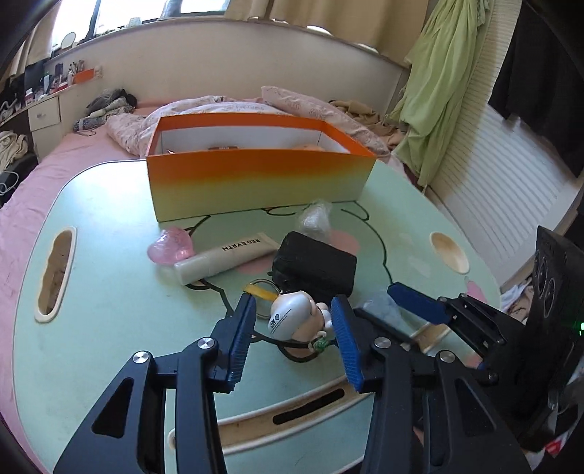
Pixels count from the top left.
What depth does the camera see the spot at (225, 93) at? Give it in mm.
about 1035 mm
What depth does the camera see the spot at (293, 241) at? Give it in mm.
about 166 mm
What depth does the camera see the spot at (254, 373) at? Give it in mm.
about 119 mm
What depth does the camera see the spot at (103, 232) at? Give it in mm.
about 157 mm
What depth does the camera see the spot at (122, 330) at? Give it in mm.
about 111 mm
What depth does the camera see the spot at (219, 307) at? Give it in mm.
about 145 mm
